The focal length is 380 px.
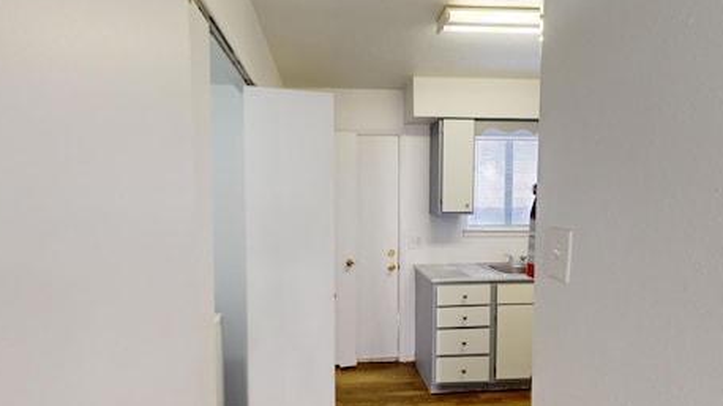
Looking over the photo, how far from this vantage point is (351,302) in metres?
3.23

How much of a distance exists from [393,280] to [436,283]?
61 centimetres

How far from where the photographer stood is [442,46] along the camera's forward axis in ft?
7.77

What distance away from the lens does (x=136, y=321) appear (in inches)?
18.8

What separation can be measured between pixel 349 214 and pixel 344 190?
0.68 feet

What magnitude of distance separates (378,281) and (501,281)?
1.03 metres

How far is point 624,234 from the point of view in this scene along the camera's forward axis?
0.70 meters

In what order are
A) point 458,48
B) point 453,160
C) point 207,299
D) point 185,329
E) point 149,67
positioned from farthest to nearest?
point 453,160
point 458,48
point 207,299
point 185,329
point 149,67

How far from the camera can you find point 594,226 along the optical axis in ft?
2.55

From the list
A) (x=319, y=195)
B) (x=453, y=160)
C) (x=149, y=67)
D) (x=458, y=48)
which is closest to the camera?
(x=149, y=67)

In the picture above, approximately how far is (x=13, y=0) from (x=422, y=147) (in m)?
3.16

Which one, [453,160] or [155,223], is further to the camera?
[453,160]

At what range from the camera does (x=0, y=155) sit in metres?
0.29

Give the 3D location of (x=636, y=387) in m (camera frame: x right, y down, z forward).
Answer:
(0.48, 0.32, 0.65)

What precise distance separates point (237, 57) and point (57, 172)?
4.54 ft

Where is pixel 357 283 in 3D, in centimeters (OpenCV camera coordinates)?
(-4, 71, 327)

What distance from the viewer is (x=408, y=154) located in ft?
10.9

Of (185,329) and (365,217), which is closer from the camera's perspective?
(185,329)

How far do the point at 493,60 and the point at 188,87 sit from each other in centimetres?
241

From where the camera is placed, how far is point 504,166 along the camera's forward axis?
10.7 ft

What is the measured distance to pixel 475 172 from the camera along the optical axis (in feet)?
10.6

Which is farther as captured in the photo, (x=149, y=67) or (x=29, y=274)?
(x=149, y=67)

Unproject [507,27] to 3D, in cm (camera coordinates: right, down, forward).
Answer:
(76, -90, 201)
